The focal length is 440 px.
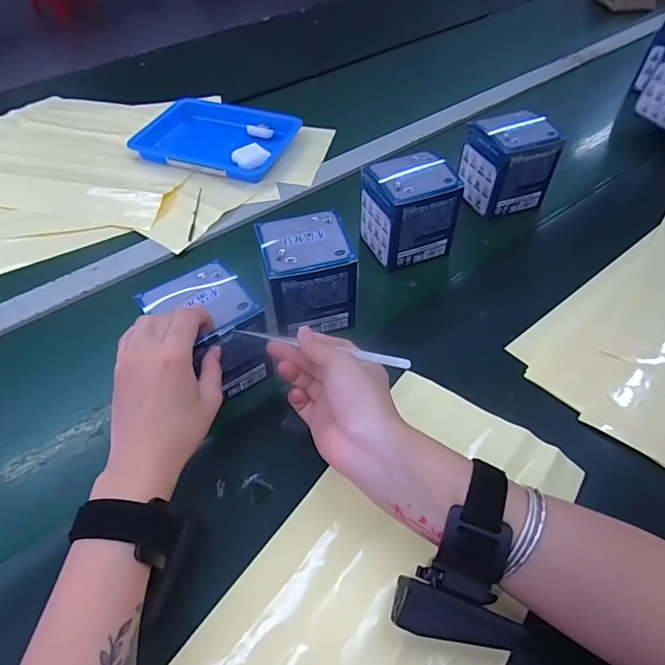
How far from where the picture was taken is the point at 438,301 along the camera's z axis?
49.7cm

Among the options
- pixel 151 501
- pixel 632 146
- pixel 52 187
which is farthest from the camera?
pixel 632 146

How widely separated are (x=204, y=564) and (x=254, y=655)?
67 millimetres

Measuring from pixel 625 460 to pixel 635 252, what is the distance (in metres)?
0.271

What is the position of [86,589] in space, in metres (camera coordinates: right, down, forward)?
(-0.125, 0.131, 0.218)

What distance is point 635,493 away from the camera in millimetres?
340

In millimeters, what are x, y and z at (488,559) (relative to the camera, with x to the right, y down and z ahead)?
(86, 125, 244)

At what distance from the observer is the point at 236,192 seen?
607mm

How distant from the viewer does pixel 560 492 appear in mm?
343

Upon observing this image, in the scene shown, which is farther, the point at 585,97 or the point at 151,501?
the point at 585,97

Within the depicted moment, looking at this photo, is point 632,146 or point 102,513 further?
point 632,146

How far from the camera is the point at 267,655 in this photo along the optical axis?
278mm

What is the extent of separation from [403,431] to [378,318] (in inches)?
9.80

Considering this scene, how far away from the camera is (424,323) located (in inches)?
19.07

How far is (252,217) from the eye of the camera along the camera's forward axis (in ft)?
1.909

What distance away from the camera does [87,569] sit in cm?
22.6

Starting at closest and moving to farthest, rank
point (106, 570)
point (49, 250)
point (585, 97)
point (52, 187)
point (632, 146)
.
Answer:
point (106, 570), point (49, 250), point (52, 187), point (632, 146), point (585, 97)

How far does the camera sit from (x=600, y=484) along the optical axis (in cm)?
34.5

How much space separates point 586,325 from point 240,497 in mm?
357

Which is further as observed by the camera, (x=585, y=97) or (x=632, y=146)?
(x=585, y=97)

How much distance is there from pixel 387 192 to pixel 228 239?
21.5 centimetres

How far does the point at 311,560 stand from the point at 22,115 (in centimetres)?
83.7

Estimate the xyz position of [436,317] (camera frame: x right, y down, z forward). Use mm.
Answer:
(112, -16, 483)
